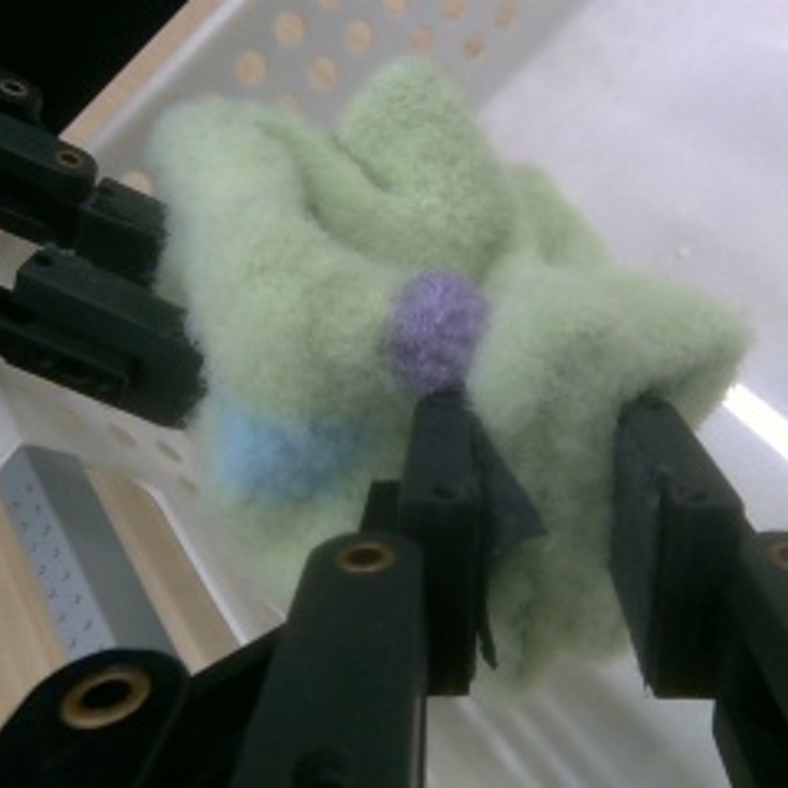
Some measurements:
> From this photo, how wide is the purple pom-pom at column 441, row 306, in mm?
Roughly 11 mm.
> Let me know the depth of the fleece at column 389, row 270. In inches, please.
3.7 in, roughly.
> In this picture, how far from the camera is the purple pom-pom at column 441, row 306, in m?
Close to 0.087 m.
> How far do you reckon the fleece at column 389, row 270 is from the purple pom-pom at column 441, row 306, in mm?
Close to 11 mm.
